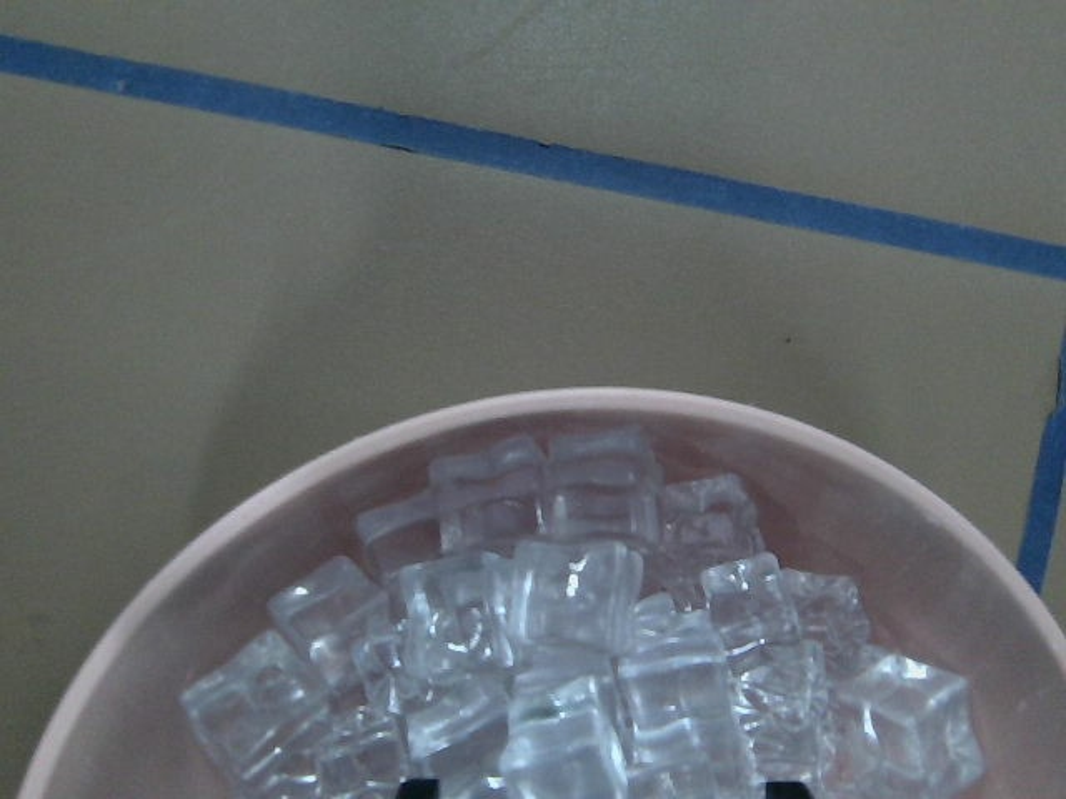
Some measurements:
Moving sideways at a steady speed, the pink bowl near (945, 598) would exit the picture quickest by heading which way, right or left? Answer in JSON.
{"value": "right"}
If I flick the pink bowl near (945, 598) sideways toward whichever left-or-right border of the image is closest, does it go right or left? Answer in JSON.
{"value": "right"}
